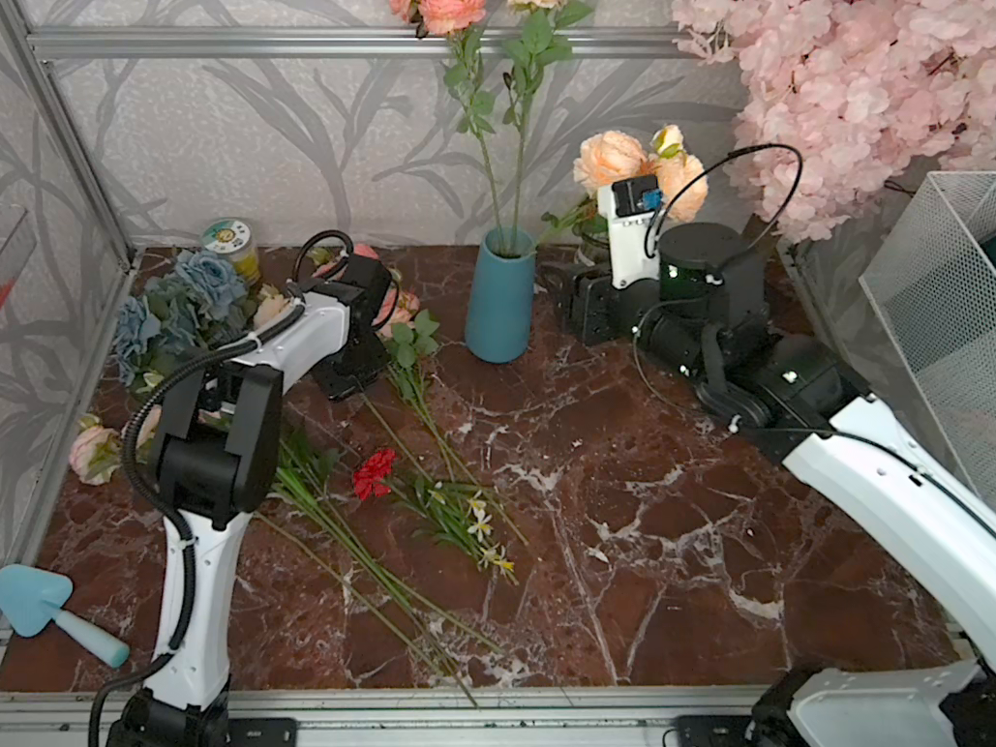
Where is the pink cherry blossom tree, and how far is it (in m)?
(882, 9), 0.742 m
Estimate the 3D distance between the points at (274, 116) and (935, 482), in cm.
92.6
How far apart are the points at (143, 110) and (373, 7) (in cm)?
38.4
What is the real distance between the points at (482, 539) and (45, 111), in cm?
84.6
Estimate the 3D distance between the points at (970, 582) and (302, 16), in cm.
91.5
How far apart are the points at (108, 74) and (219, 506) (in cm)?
71.3
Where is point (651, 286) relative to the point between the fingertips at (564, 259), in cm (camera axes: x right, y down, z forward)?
5.3, 3.1, -11.0
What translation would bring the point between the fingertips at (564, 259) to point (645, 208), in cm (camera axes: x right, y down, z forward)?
4.4, -3.3, -12.2
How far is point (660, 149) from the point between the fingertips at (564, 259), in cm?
13.6
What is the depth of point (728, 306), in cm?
49.6
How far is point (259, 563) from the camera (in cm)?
88.8
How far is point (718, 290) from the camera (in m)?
0.496
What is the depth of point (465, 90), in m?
0.870
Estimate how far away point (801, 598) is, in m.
0.865
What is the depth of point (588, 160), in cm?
74.9
